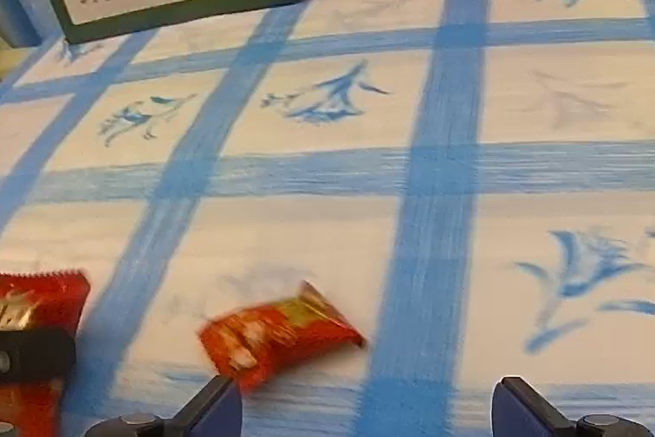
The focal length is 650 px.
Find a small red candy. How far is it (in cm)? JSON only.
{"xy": [276, 332], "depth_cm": 20.2}
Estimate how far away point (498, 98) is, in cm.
28.9
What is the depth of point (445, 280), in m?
0.222
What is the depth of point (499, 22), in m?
0.338
